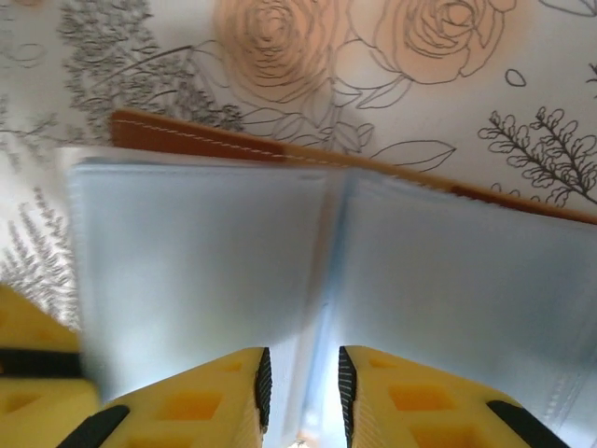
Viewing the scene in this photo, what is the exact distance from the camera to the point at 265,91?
10.2 cm

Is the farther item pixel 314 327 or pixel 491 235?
pixel 314 327

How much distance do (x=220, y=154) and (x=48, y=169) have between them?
9.5cm

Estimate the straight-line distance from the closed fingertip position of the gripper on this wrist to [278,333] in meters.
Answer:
0.014

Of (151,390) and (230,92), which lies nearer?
(151,390)

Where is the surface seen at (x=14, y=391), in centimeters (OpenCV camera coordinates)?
(-5.9, 3.4, 7.4)

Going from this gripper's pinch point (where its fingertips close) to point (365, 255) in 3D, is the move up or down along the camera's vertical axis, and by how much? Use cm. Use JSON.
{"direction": "up", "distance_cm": 2.8}

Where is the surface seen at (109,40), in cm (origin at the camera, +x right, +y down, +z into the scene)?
(-6.5, -6.2, 12.2)

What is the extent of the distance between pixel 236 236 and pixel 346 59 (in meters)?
0.053

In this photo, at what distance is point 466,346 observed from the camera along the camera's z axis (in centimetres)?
8.7

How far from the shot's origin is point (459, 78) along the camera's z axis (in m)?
0.081

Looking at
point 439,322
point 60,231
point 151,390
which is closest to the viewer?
point 151,390

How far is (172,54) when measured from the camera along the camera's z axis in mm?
112

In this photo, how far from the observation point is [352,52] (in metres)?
0.089

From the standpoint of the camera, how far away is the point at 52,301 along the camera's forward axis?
0.623ft

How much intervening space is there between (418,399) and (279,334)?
0.044 m

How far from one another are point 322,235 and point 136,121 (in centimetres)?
8.0

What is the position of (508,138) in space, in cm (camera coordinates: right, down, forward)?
(4.6, -1.9, 8.0)

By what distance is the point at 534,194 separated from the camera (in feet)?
0.265

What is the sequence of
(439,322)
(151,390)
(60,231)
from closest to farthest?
(151,390), (439,322), (60,231)

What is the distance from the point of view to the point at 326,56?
0.302 feet

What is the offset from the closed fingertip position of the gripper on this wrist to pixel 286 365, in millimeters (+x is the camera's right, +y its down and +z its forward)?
(-5, 6, 15)

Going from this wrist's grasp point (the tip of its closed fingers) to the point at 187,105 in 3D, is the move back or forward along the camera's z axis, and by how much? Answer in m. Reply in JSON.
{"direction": "forward", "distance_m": 0.022}

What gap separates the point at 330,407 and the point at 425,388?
0.048 meters

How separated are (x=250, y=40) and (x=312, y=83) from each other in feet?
0.072

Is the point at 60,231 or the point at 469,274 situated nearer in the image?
the point at 469,274

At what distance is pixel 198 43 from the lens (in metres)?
0.107
